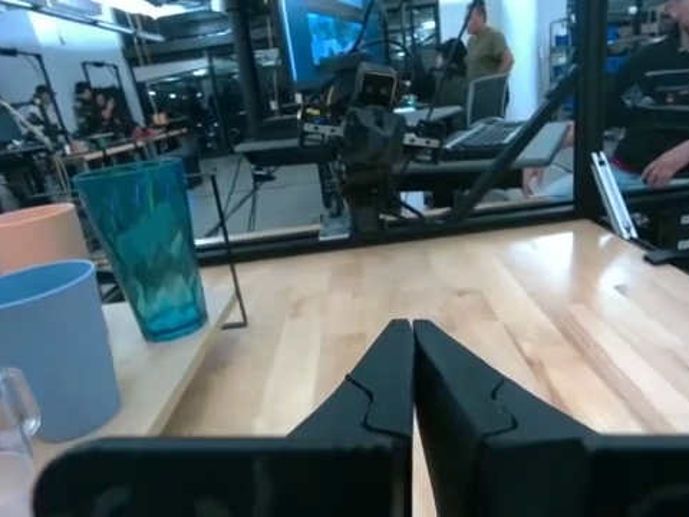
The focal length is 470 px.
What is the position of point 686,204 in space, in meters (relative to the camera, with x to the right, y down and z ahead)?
(0.552, -0.087, 0.713)

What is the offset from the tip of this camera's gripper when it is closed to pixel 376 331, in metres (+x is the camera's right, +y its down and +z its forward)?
(0.019, 0.057, 0.385)

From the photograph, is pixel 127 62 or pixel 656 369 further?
pixel 127 62

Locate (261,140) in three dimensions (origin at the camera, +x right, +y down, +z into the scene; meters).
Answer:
(-0.215, -0.312, 1.240)

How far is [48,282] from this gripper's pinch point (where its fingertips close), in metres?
0.325

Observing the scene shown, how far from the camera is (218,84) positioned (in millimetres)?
4512

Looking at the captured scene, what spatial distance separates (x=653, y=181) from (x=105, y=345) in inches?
33.45

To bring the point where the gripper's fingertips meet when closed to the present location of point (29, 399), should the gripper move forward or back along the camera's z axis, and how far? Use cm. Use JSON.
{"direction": "forward", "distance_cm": 16.3}

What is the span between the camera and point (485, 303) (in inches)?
20.15

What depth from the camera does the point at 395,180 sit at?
752 millimetres

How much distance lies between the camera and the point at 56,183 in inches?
158.06

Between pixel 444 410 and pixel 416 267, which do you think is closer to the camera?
pixel 444 410

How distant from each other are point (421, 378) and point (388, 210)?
700 millimetres

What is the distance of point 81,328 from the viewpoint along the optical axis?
30.6cm

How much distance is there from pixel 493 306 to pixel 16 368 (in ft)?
1.378

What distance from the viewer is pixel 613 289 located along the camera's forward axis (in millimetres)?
498

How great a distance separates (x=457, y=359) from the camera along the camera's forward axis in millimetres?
82

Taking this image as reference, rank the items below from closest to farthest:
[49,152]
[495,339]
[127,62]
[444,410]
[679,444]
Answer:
[679,444], [444,410], [495,339], [49,152], [127,62]

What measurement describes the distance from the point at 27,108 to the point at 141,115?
0.876m

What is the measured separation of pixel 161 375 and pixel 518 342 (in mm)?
317

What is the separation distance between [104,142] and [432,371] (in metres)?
4.911

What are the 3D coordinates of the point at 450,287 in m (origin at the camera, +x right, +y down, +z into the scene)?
(0.131, 0.036, 0.567)

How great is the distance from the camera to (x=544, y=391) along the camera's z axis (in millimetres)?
357

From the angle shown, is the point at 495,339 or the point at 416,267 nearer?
the point at 495,339

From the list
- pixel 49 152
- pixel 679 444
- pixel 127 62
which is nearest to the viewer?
pixel 679 444

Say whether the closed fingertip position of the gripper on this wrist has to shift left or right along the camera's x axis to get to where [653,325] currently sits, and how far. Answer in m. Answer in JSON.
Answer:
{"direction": "right", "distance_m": 0.276}

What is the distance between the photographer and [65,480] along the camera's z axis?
0.122 feet
